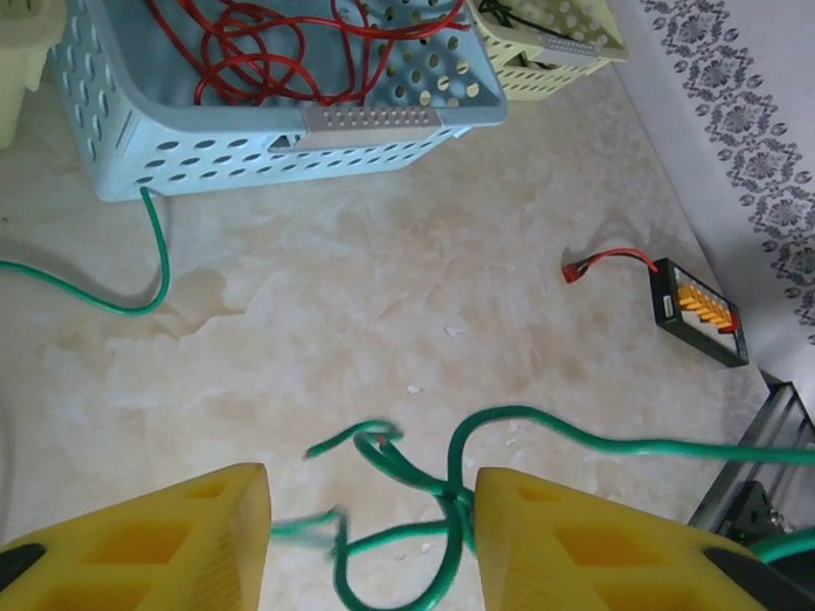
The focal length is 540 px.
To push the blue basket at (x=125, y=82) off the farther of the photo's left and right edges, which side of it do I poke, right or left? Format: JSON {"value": "left"}
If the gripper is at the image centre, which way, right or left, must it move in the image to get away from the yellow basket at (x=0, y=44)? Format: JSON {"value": "right"}
